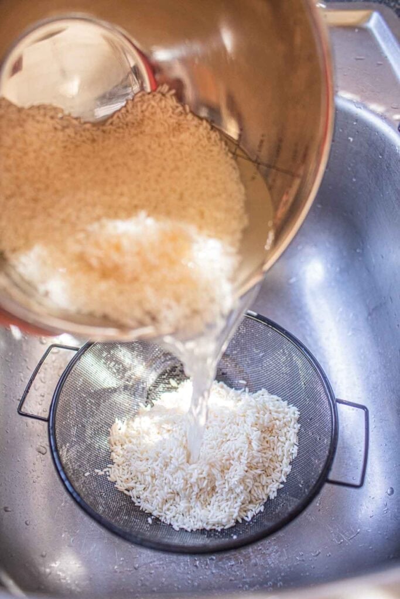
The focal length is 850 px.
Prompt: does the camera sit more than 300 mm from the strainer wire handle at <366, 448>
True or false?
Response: true

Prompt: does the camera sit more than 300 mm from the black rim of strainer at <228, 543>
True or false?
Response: true

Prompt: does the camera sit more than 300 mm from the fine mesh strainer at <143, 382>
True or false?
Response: true

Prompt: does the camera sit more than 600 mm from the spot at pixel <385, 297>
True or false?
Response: true

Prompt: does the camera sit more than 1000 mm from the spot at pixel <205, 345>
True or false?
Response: false

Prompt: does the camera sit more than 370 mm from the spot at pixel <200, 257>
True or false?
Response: true

